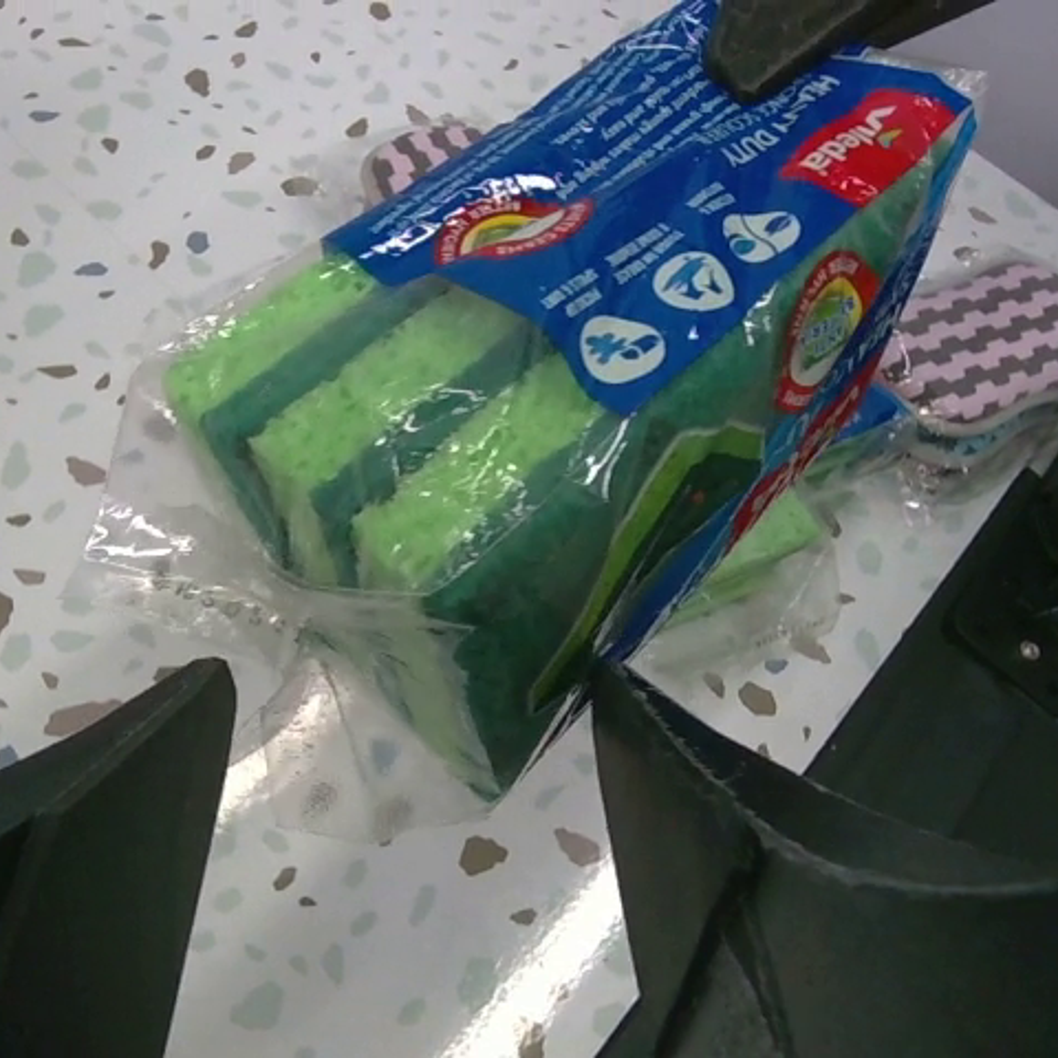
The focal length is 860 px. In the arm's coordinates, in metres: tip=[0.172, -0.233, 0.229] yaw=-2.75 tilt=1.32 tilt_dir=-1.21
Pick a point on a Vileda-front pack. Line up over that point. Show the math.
Vileda-front pack: at (483, 428)
Going straight down, the gripper lands at: (409, 677)
Error right in the image ≈ 0.004 m
Error up in the image ≈ 0.016 m
Image right, in the arm's axes = (cos(yaw), sin(yaw)) = (cos(-2.75), sin(-2.75)) = (-0.924, -0.382)
Image up, in the arm's axes = (-sin(yaw), cos(yaw)) = (0.382, -0.924)
Move = error right · image right + error up · image up = 0.004 · (-0.924, -0.382) + 0.016 · (0.382, -0.924) = (0.002, -0.016) m
New position = tip + move = (0.172, -0.233) + (0.002, -0.016) = (0.174, -0.249) m
Length of the move = √(0.002² + (-0.016)²) = 0.016 m
Lined up already (within 0.02 m)? 0.016 < 0.02, so yes
